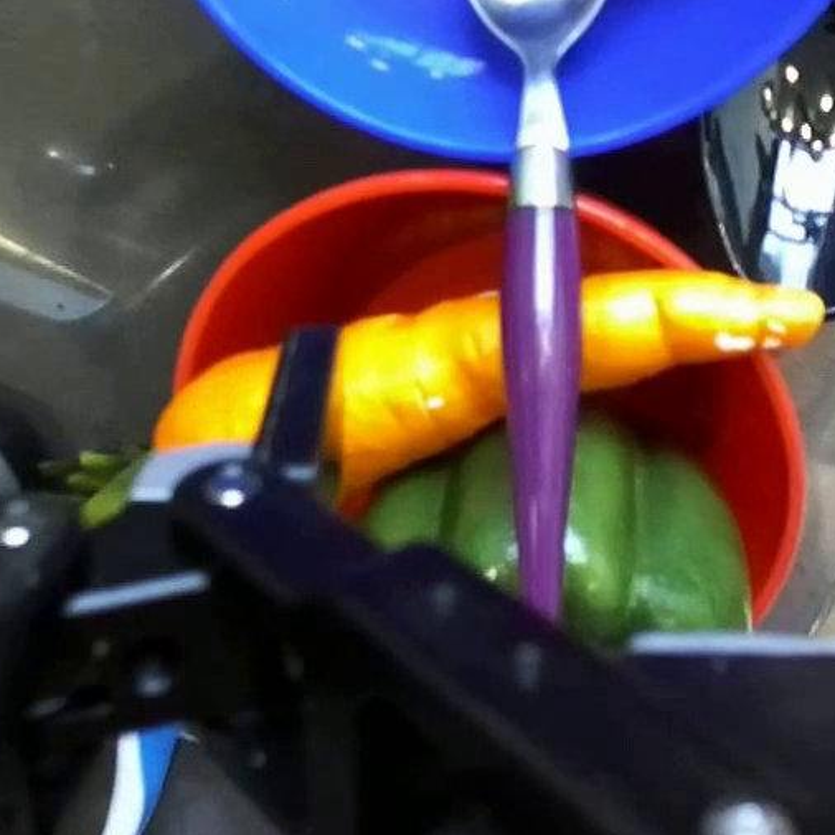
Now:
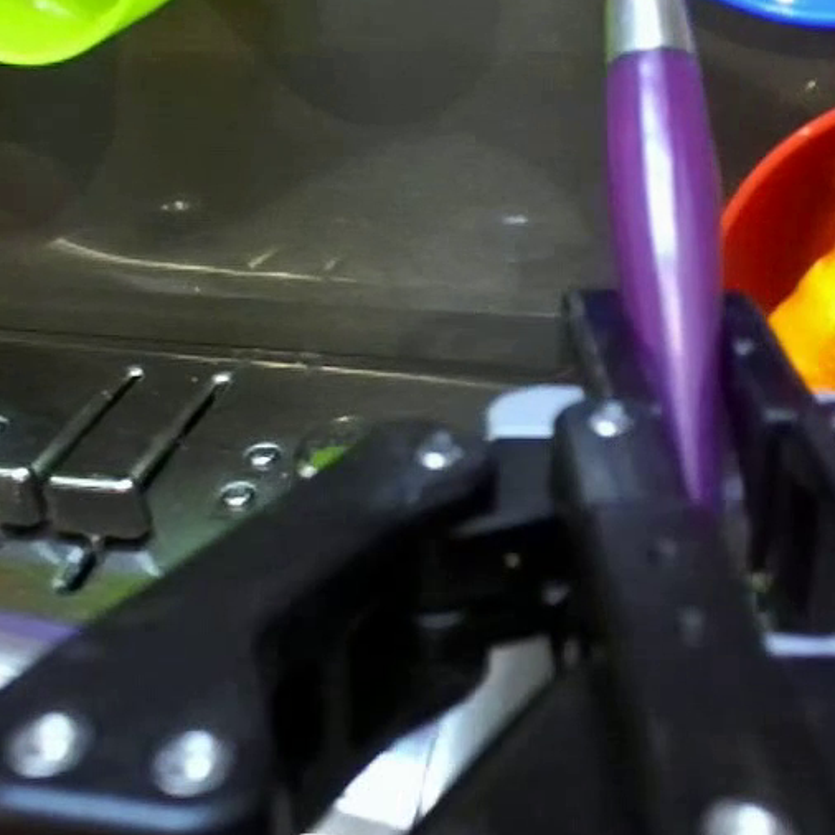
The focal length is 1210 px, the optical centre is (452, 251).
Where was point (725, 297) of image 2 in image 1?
moved
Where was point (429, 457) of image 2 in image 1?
on the gripper
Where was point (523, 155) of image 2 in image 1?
[21, 132]
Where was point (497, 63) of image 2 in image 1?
[6, 6]
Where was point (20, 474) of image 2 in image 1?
out of view
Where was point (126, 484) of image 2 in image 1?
out of view
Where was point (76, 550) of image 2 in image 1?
out of view
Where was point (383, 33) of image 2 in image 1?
out of view
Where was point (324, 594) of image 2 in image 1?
on the gripper
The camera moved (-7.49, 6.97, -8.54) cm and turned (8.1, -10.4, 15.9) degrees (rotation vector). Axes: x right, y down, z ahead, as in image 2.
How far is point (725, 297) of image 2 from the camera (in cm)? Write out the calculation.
In image 1: it moved, so can't triangulate
Depth ~ 16.4 cm
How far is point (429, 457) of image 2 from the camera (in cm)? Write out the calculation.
In image 1: it moves with the camera, so can't triangulate
Depth ~ 11.7 cm
